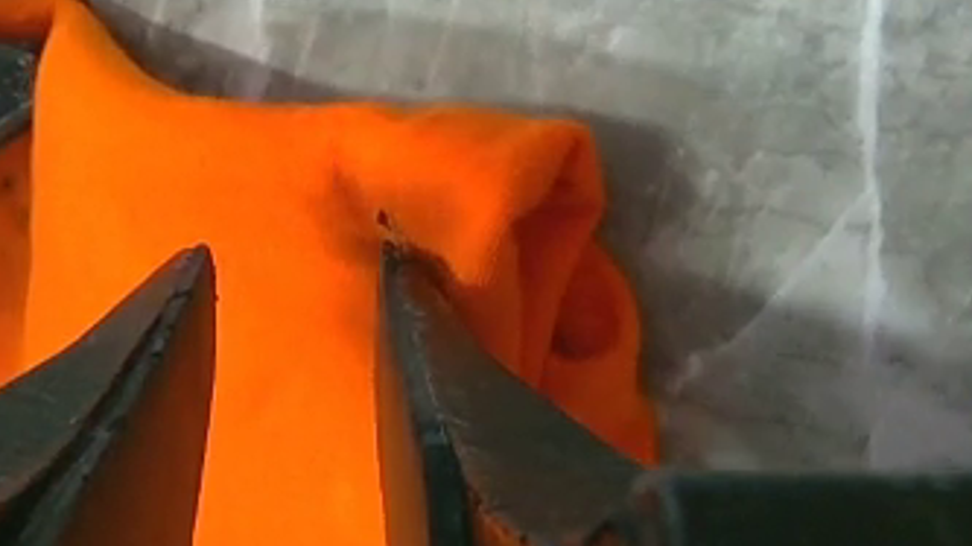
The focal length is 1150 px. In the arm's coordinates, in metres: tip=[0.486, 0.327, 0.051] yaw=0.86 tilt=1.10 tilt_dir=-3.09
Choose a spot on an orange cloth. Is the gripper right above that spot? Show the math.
Orange cloth: at (249, 162)
Where the gripper would land: (351, 267)
Offset right in the image ≈ -0.020 m
Offset up in the image ≈ 0.011 m
Image right, in the arm's axes = (cos(yaw), sin(yaw)) = (cos(0.86), sin(0.86)) = (0.652, 0.758)
Image up, in the arm's axes = (-sin(yaw), cos(yaw)) = (-0.758, 0.652)
Move = offset right · image right + offset up · image up = -0.020 · (0.652, 0.758) + 0.011 · (-0.758, 0.652) = (-0.021, -0.008) m
Target = tip + move = (0.486, 0.327) + (-0.021, -0.008) = (0.465, 0.319) m
Length of the move = √((-0.021)² + (-0.008)²) = 0.022 m
Lined up (within 0.02 m)? 0.022 ≥ 0.02, so no
